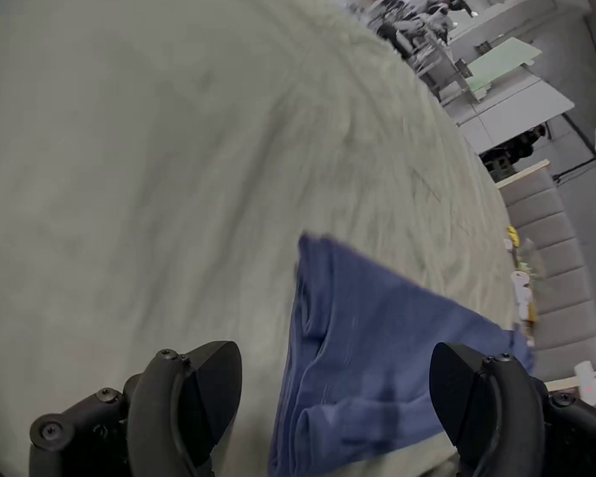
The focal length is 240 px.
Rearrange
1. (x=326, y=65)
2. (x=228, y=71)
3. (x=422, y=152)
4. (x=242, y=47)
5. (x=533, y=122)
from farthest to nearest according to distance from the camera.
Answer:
(x=533, y=122) > (x=422, y=152) > (x=326, y=65) > (x=242, y=47) > (x=228, y=71)

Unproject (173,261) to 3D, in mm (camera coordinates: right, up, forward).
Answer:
(-59, -11, 106)

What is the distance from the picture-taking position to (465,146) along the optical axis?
764 millimetres

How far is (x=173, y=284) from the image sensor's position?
102 mm

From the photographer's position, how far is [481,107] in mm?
2574

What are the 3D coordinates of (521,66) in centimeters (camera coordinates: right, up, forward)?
(344.9, 284.8, 204.8)

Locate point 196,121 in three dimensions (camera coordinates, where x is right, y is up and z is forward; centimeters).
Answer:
(-6.7, 7.3, 13.6)

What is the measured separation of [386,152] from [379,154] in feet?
0.066

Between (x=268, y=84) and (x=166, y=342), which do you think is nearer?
(x=166, y=342)

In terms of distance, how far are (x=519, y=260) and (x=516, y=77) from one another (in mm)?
3688

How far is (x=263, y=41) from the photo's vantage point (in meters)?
0.211

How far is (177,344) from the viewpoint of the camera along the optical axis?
0.306 ft

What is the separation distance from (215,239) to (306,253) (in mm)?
57

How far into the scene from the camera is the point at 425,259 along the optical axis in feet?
0.793

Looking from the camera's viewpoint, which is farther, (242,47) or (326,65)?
(326,65)

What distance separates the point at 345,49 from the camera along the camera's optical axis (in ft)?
1.140

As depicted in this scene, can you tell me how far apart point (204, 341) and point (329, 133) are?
0.196 m

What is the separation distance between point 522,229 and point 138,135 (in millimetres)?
1464

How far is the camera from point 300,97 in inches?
8.19

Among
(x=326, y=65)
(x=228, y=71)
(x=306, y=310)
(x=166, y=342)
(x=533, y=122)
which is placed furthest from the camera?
(x=533, y=122)

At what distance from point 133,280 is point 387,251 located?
0.188m

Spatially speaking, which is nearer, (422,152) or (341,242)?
(341,242)

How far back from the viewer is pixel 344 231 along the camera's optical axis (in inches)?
7.06
